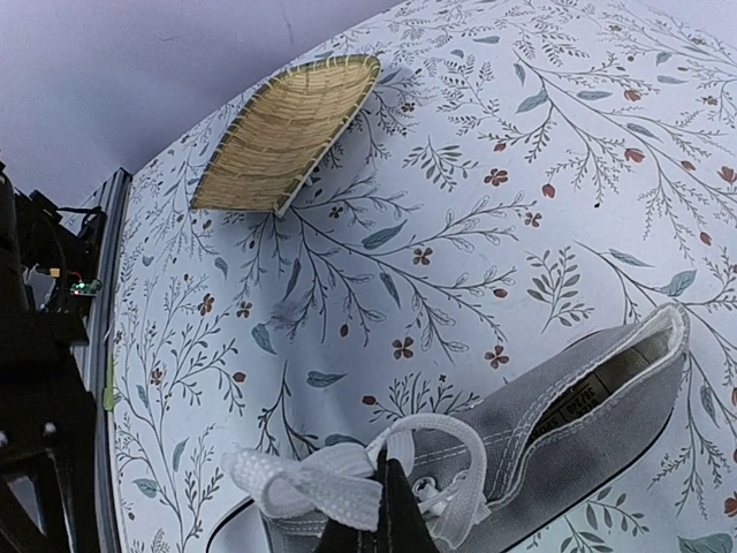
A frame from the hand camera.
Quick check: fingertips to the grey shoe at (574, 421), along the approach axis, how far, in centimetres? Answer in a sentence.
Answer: To be level with the grey shoe at (574, 421), the gripper must still advance 2.8 cm.
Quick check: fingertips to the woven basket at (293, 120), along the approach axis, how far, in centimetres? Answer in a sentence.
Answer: To be level with the woven basket at (293, 120), the gripper must still advance 36.1 cm.
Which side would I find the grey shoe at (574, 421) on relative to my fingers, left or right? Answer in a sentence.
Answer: Aligning the TCP with the grey shoe at (574, 421) requires a shift to the right.
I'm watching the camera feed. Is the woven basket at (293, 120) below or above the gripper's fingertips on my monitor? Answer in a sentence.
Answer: The woven basket at (293, 120) appears above the gripper's fingertips in the shot.
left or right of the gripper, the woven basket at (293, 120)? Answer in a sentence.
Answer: To center on the woven basket at (293, 120), the arm must translate left.
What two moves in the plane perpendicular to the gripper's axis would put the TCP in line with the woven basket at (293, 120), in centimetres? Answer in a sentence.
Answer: To line the gripper up with the woven basket at (293, 120) in its own frame, it should move 8.1 cm left and 6.8 cm up.
